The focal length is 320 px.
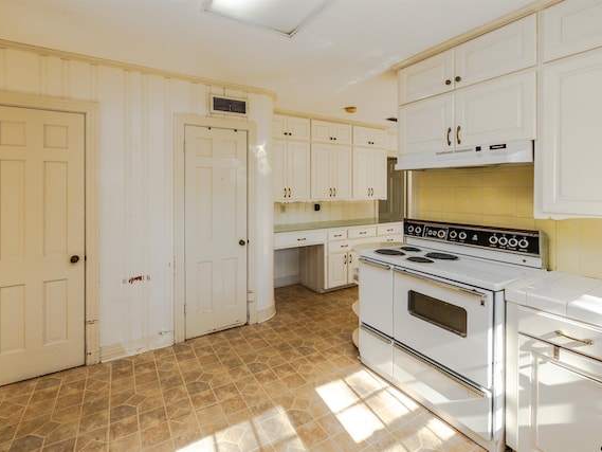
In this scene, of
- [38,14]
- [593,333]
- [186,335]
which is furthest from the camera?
[186,335]

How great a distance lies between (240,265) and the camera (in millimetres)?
3333

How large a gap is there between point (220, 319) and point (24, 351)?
59.6 inches

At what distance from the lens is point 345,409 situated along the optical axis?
2.09 m

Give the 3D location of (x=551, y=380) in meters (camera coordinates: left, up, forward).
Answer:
(-1.15, -0.71, 1.51)

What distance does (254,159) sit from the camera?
332 centimetres

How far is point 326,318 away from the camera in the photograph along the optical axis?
11.8 feet

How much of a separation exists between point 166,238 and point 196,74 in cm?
149

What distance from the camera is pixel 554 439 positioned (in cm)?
152

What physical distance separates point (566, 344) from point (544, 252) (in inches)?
28.9

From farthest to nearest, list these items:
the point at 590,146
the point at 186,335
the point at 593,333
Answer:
the point at 186,335
the point at 590,146
the point at 593,333

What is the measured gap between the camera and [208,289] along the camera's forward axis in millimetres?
3163

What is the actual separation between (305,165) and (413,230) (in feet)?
6.74

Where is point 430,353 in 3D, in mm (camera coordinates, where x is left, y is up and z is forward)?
(-799, -787, 2021)

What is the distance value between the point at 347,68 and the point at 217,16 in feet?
3.91

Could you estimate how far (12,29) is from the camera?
2.08m

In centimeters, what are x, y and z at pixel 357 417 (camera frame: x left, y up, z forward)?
(-35, -119, 201)

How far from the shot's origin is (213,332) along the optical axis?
3.20 m

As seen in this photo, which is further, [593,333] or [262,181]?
[262,181]

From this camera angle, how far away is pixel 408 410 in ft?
6.83

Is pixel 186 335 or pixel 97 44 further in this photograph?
pixel 186 335

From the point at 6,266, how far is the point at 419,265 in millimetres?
2891

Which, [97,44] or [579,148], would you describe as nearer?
[579,148]
